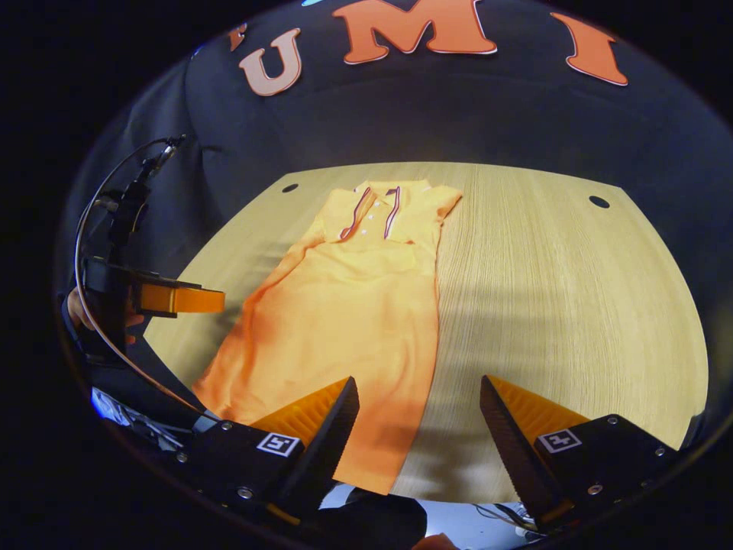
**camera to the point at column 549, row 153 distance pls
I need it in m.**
0.416 m

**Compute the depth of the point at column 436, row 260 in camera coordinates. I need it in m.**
0.325 m

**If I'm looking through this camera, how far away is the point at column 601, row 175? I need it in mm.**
366 mm

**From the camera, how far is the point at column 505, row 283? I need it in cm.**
27.2 cm

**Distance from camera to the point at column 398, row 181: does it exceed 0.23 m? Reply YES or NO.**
YES

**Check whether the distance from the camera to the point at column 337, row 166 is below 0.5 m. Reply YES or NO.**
NO

